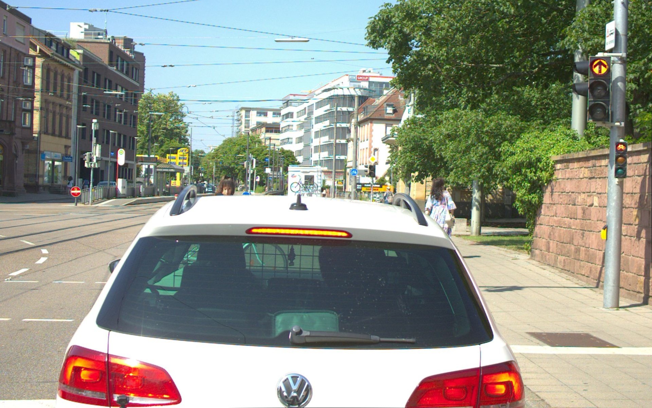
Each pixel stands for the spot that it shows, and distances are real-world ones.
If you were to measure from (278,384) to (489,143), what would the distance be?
3544 cm

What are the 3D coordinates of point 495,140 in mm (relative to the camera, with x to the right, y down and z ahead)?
(6090, -2090, 41157)

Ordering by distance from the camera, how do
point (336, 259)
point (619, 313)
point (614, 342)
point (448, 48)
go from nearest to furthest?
1. point (336, 259)
2. point (614, 342)
3. point (619, 313)
4. point (448, 48)

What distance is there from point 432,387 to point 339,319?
364 mm

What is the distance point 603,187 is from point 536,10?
22.2ft

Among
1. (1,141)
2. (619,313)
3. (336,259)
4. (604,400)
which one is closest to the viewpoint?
(336,259)

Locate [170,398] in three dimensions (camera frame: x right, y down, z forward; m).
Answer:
(-0.48, 0.62, 3.67)

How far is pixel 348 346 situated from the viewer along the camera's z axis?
147 inches

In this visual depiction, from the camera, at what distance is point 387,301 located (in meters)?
3.71

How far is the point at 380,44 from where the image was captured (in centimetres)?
2782

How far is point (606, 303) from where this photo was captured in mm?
15618

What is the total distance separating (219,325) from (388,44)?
80.1ft

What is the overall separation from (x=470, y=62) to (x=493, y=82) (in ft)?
3.24

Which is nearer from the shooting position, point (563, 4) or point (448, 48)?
point (563, 4)

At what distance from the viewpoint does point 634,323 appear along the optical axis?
1320 cm

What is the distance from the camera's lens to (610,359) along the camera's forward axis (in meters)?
10.1

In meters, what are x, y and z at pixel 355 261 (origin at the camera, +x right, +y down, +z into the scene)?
(0.10, 0.20, 3.88)

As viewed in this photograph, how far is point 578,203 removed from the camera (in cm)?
1996

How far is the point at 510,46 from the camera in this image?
2616 centimetres

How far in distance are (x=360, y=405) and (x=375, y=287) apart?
41 cm

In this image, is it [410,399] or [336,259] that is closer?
[410,399]

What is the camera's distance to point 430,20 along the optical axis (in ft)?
85.0

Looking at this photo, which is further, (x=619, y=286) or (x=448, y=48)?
(x=448, y=48)
